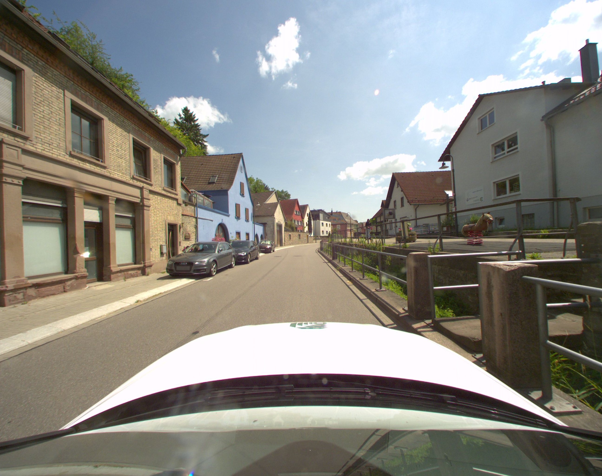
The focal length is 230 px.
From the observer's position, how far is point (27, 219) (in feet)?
19.5

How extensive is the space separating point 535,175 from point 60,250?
22409mm

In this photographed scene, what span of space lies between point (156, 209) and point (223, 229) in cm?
1076

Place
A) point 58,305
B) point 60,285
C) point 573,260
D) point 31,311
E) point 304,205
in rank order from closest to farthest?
point 573,260 → point 31,311 → point 58,305 → point 60,285 → point 304,205

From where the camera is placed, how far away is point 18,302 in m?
5.47

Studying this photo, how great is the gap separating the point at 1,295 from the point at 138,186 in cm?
582

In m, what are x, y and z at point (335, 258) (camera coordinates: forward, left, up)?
(14.61, -1.98, -1.39)

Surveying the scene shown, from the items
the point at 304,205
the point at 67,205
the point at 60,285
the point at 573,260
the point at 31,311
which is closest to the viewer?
the point at 573,260

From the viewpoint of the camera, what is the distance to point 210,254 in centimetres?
968

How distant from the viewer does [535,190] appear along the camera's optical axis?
13284 mm

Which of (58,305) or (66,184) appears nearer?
(58,305)

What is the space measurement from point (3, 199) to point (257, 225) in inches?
1134

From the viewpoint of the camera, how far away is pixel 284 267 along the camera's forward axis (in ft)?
39.6

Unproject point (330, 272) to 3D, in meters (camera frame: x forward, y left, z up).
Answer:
(10.06, -1.11, -1.59)

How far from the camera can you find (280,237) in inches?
1699

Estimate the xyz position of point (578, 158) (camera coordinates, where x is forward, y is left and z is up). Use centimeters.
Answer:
(1139, -1381, 390)

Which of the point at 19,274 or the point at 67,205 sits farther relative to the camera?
the point at 67,205

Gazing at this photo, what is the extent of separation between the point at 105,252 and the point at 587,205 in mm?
21557

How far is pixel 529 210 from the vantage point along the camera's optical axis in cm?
1369

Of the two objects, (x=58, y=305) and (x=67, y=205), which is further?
(x=67, y=205)

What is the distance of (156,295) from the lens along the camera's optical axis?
6.40 meters

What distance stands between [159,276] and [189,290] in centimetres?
395

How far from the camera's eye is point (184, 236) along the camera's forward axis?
14798mm
